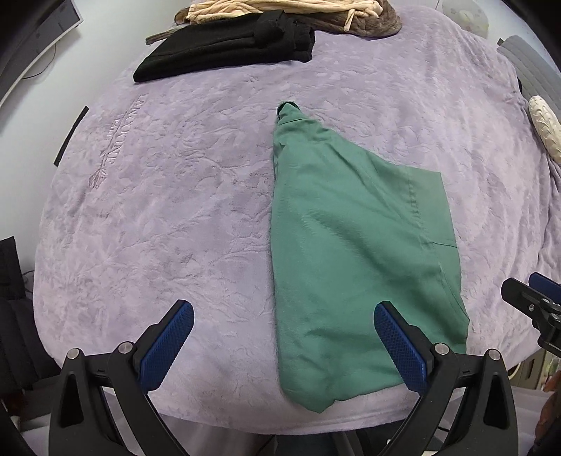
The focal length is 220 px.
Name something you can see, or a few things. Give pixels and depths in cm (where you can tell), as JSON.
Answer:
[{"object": "embossed lilac plush blanket", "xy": [168, 217], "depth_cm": 27.6}, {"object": "folded black garment", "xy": [228, 45]}]

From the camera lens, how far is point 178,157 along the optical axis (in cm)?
30.7

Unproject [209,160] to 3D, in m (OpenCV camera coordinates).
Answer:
(-0.111, -0.119, 0.304)

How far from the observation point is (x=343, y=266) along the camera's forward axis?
0.700 feet

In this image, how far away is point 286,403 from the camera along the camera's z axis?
0.198 m

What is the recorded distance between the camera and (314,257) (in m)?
0.221

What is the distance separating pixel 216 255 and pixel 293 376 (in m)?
0.167

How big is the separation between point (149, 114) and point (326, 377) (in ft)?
1.854

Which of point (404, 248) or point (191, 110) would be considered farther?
point (191, 110)

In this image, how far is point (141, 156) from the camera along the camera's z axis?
31.4cm

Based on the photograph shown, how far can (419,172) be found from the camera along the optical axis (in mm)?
258

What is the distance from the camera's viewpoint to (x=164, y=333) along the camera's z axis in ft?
0.254

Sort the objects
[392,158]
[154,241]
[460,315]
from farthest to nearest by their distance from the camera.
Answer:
[392,158]
[154,241]
[460,315]

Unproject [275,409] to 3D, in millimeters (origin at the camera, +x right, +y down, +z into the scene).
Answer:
(-8, 201, 195)

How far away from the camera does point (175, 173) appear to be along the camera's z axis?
29.9cm

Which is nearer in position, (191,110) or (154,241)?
(154,241)

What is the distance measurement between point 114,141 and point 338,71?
0.528m

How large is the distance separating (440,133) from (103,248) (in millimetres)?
695
